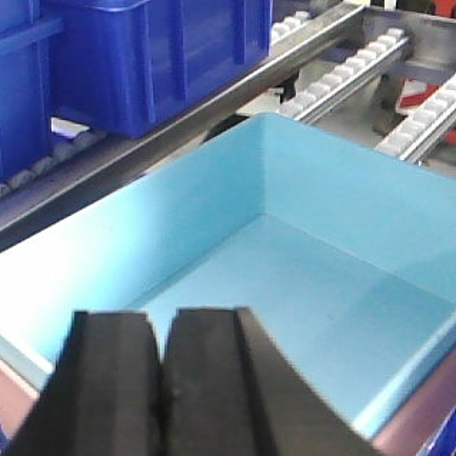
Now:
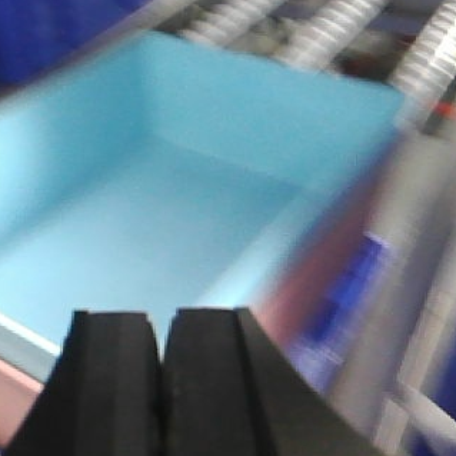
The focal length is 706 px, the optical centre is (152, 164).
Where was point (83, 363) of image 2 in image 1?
on the gripper
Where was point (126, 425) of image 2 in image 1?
on the gripper
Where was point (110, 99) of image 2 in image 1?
[222, 172]
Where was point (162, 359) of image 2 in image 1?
on the gripper
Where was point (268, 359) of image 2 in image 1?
on the gripper
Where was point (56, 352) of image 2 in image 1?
out of view
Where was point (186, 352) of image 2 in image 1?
on the gripper
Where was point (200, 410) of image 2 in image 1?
on the gripper
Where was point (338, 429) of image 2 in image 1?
on the gripper
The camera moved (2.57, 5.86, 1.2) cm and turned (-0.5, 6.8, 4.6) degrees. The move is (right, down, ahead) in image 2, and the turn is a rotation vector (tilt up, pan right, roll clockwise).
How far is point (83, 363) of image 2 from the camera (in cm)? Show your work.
In image 1: it moves with the camera, so can't triangulate
Depth by eye ~ 9.9 cm
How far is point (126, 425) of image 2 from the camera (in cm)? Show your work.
In image 1: it moves with the camera, so can't triangulate
Depth by eye ~ 8.6 cm
